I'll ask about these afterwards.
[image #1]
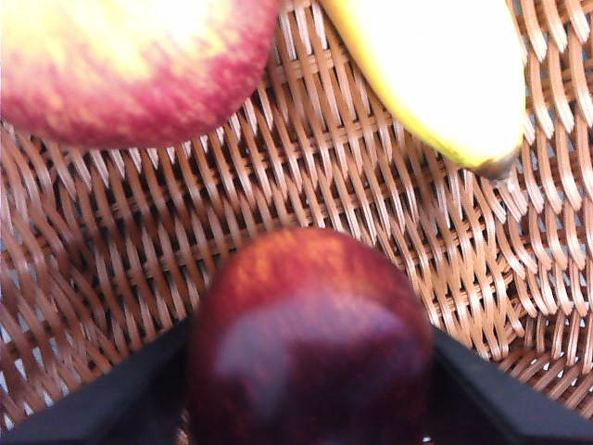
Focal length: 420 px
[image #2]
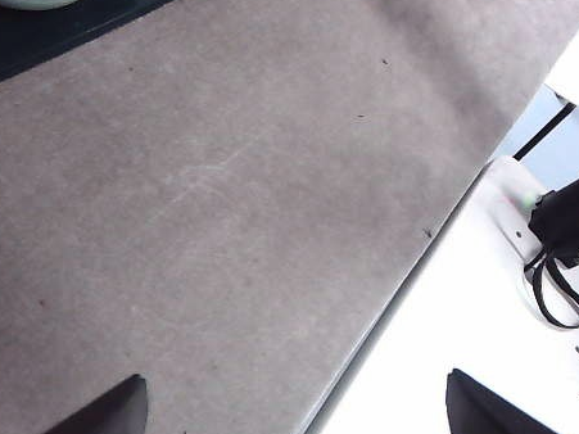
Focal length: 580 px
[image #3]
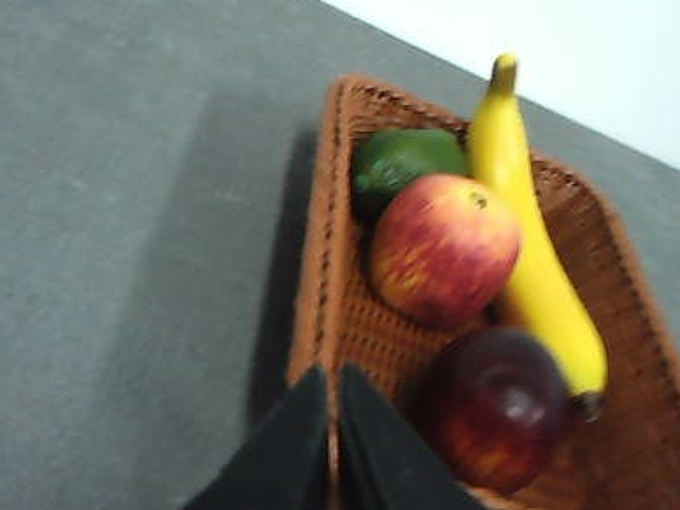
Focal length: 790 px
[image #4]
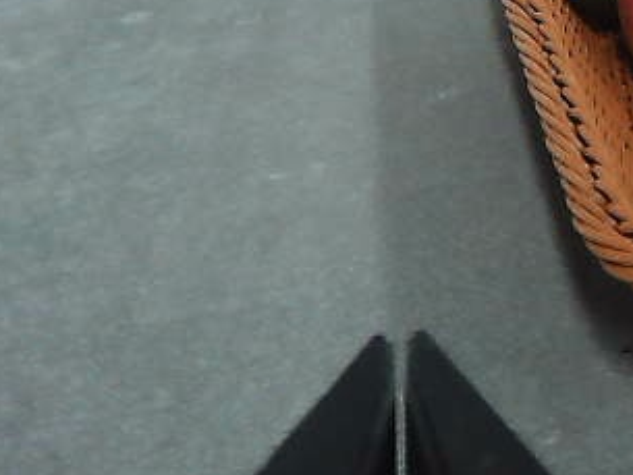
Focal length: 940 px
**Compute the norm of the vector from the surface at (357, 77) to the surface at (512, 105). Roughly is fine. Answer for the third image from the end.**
The vector from the surface at (357, 77) to the surface at (512, 105) has a length of 19 centimeters.

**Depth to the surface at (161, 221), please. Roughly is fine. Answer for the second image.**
The photo places the surface at (161, 221) at a depth of 34 centimeters.

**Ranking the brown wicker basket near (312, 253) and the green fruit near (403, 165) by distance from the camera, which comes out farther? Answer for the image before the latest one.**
In terms of distance to the camera, between the brown wicker basket near (312, 253) and the green fruit near (403, 165) the larger belongs to the green fruit.

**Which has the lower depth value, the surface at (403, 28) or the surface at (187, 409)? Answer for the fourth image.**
Of the two, the surface at (403, 28) and the surface at (187, 409), the one nearest the camera is the surface at (187, 409).

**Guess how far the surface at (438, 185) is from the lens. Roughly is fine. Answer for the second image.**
Relative to the camera, the surface at (438, 185) sits at a depth of 48 centimeters.

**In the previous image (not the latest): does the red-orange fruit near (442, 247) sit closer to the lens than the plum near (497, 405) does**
nope

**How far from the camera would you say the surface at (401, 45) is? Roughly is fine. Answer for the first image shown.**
Measured from the camera, the surface at (401, 45) is 10 centimeters away.

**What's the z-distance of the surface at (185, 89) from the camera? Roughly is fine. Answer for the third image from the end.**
The distance between the lens and the surface at (185, 89) is 39 centimeters.

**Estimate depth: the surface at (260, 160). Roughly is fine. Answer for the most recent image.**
As far as I can tell, the surface at (260, 160) is 39 centimeters from the camera.

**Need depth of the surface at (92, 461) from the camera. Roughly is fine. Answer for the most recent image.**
The range from the camera to the surface at (92, 461) is 28 centimeters.

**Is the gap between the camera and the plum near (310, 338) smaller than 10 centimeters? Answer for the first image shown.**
yep

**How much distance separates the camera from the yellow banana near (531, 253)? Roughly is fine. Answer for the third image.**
The depth at the yellow banana near (531, 253) is 42 centimeters.

